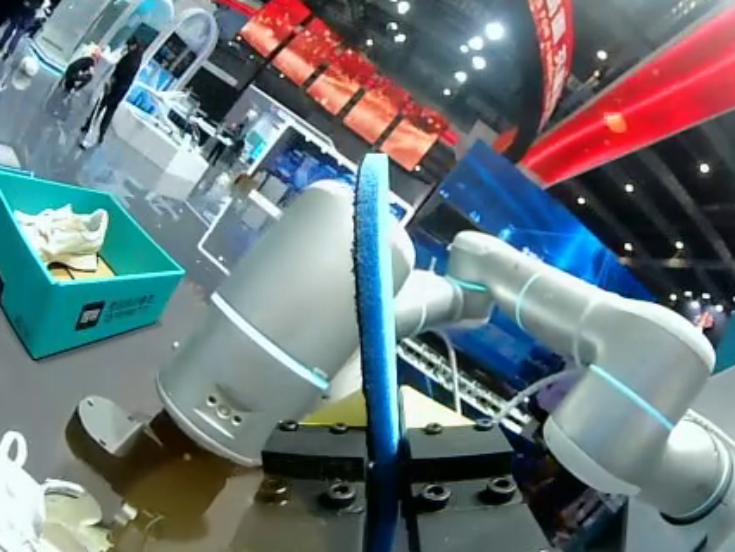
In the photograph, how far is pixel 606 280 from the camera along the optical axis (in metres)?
2.188

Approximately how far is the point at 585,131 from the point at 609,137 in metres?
0.360

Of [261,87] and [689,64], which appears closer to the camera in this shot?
[689,64]

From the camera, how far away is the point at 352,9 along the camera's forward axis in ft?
16.689

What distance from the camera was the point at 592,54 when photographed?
10.412 feet

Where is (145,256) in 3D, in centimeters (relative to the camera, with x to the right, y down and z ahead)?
(-49.3, -3.7, 70.2)

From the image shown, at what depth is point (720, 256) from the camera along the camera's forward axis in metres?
3.727

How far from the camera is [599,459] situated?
25.4 cm

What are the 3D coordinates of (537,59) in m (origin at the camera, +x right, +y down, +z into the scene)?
(2.032, -2.659, 3.552)

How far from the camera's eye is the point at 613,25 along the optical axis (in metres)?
2.566

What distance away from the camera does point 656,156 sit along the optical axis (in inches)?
139.35

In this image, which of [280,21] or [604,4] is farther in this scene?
[280,21]

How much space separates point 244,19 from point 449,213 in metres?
5.891

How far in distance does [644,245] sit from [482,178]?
201.81 inches

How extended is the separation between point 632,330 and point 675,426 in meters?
0.116

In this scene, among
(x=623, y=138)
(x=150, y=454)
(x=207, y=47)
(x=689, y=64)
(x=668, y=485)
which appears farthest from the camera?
(x=207, y=47)

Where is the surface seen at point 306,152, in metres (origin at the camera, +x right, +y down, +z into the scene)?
(-1.004, -1.944, 5.541)

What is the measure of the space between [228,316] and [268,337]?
1.00 inches

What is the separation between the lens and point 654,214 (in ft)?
14.619

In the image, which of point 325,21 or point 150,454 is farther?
point 325,21

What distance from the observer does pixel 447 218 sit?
2.441 meters

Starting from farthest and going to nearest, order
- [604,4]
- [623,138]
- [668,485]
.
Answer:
[623,138] > [604,4] > [668,485]

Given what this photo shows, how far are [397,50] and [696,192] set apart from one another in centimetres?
534.4
